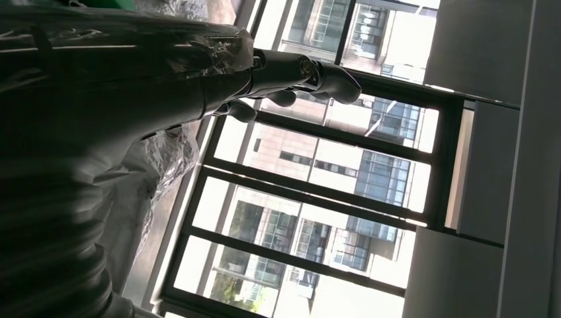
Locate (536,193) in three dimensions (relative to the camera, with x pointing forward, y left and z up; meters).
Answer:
(2.266, -2.048, -0.266)

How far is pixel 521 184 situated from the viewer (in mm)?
2289

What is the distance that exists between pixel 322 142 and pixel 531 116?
1.773m

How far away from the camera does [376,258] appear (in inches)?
102.86

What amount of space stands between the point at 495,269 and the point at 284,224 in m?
1.820

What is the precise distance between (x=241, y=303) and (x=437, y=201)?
207.2cm

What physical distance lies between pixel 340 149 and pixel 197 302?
2.004 metres

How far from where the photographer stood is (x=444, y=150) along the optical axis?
2694mm

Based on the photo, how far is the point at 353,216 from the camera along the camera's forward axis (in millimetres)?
2714

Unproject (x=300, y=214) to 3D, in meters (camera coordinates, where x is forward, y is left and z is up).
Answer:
(2.775, -0.186, -0.532)

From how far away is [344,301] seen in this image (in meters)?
2.587

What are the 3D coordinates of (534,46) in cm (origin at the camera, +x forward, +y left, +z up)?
(244.7, -219.2, 97.9)

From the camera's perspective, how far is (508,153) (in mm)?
2492

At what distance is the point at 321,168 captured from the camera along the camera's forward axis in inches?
112.77

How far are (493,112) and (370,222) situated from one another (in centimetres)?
149.1

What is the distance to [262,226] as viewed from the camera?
2787 millimetres

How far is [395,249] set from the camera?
260.8cm

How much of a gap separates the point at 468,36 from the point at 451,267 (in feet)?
7.047
